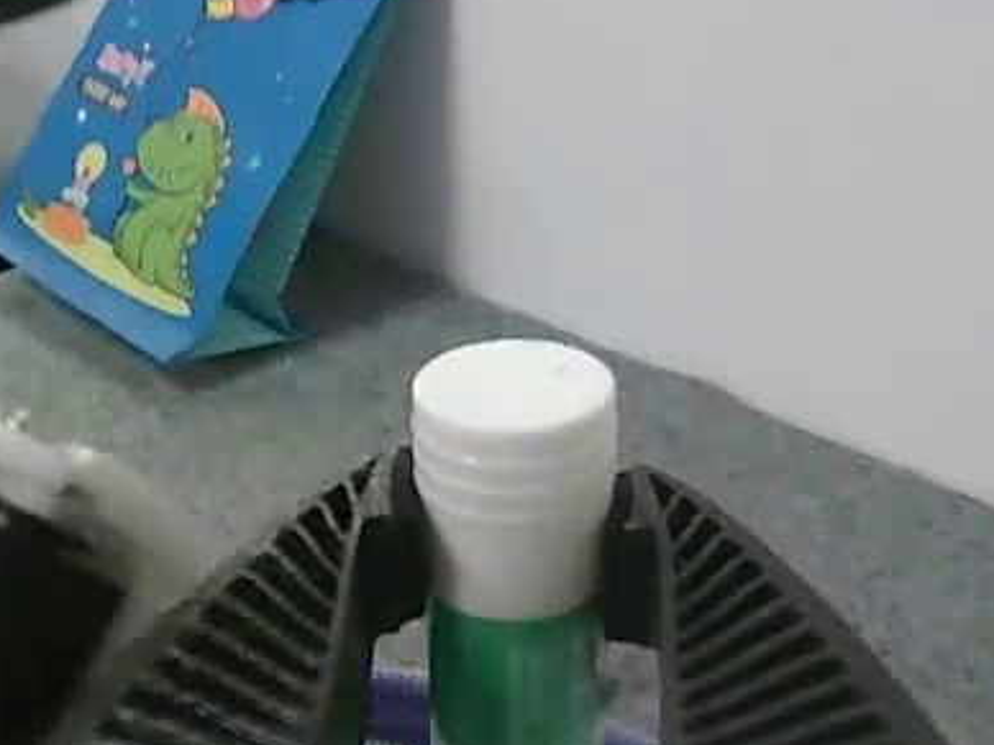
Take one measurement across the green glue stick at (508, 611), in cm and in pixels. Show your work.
Physical span ≈ 1.8 cm
Edges: (431, 611), (595, 611)
Span in the image = 595 − 431 = 164 px
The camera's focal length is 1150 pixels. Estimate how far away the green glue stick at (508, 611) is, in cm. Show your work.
Distance from the camera = focal length × physical span ÷ span in the image = 1150 × 1.8 ÷ 164 = 12.6 cm
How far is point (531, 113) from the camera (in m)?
0.587
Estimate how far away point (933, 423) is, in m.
0.508
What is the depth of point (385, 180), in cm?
67.3
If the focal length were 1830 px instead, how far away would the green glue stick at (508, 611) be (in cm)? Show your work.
Distance from the camera = focal length × physical span ÷ span in the image = 1830 × 1.8 ÷ 164 = 20.1 cm
